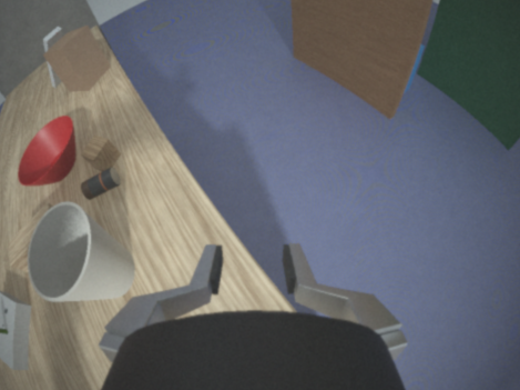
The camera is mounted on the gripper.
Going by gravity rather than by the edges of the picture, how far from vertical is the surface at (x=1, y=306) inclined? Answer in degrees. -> 87
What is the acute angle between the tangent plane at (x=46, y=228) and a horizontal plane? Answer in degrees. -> 80
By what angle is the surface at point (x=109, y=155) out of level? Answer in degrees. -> 90
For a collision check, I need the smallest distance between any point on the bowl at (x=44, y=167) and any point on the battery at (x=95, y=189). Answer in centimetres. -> 5
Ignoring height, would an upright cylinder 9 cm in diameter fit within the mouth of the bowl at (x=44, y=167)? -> yes
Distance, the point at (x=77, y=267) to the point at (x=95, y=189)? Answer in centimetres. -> 10
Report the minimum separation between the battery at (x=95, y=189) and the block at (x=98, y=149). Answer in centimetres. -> 1
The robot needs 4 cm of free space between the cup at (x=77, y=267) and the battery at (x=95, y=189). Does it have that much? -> yes
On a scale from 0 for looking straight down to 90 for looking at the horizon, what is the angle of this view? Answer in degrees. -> 26
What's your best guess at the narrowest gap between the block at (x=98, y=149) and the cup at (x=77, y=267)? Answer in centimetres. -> 10
